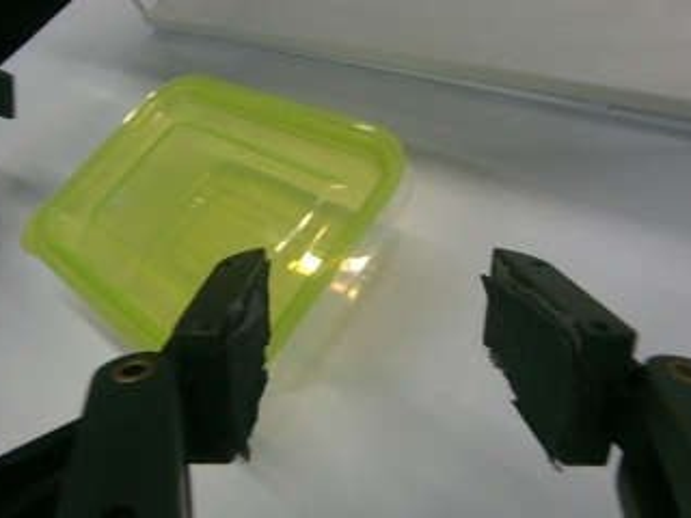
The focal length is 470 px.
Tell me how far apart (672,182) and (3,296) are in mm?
341

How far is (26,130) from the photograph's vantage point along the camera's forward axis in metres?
0.36

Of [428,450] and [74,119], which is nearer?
[428,450]

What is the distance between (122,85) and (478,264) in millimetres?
304

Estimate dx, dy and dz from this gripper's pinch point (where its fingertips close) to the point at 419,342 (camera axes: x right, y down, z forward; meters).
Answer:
(0.022, 0.026, 0.069)

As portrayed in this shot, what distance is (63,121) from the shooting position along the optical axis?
1.143 feet

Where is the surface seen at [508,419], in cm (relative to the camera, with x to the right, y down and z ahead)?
(5.5, 5.4, 15.8)

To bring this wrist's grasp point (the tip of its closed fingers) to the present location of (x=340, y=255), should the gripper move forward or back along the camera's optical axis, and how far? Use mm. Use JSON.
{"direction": "forward", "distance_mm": 39}

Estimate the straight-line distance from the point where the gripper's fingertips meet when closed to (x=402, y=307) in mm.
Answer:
80

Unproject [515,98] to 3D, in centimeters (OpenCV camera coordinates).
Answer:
(8.1, -7.7, 22.5)

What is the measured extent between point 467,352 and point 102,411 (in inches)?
5.37

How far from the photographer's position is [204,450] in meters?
0.08

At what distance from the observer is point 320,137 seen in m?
0.19

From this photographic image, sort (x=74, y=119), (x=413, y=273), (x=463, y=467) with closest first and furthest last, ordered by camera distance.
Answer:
(x=463, y=467) → (x=413, y=273) → (x=74, y=119)

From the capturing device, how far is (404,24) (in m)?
0.26

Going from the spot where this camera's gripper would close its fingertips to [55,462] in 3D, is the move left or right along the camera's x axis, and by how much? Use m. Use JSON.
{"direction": "left", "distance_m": 0.047}

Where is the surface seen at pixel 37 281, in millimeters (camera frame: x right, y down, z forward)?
(-178, 13, 267)

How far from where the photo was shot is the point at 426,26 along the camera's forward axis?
256 millimetres

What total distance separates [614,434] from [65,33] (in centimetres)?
52.2

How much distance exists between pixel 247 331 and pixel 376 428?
10.4cm

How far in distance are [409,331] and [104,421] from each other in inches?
5.37

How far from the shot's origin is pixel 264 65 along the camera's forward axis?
30.3 centimetres

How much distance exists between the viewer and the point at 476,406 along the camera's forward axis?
16.3 centimetres

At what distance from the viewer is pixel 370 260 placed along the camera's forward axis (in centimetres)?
20.6

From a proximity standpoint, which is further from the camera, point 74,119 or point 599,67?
point 74,119

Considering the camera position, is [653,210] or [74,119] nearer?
[653,210]

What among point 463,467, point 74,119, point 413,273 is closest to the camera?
point 463,467
